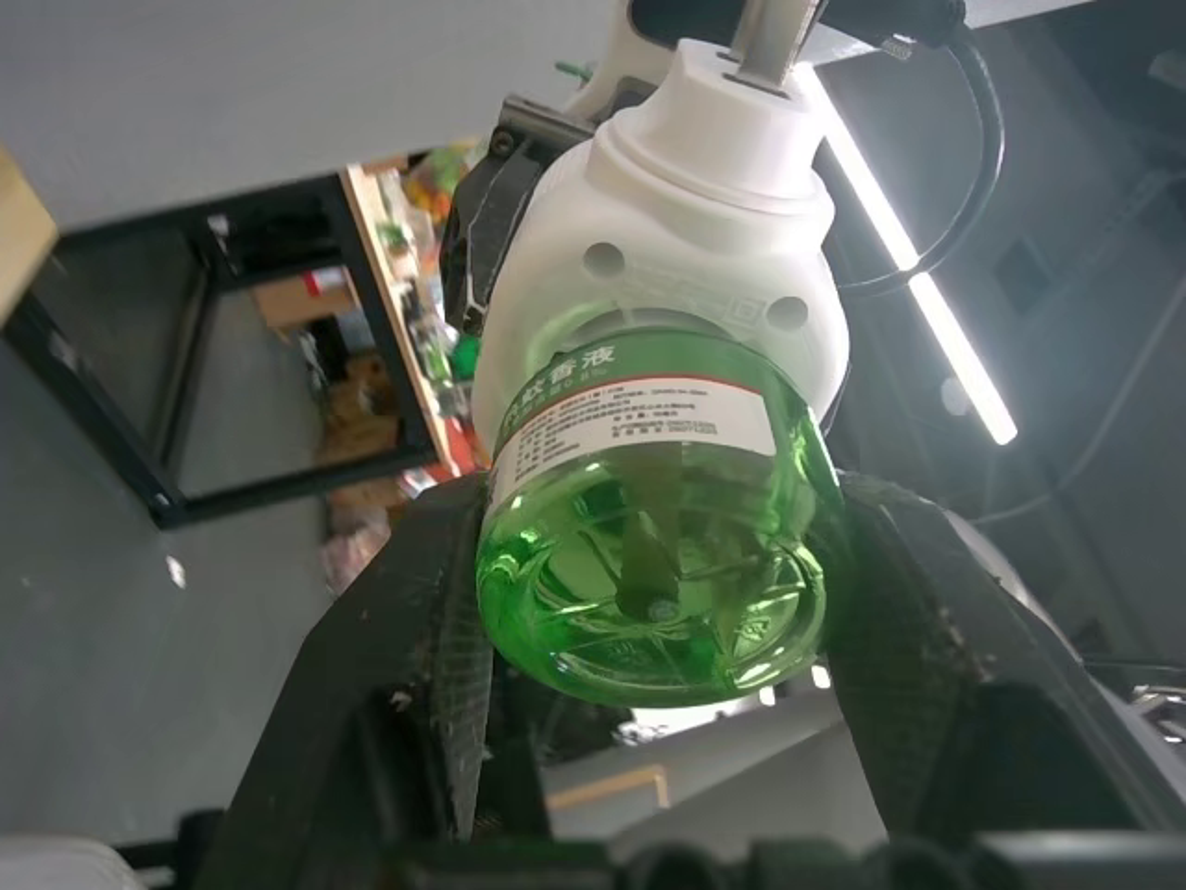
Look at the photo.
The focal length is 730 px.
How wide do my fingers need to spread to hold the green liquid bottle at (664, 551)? 37 millimeters
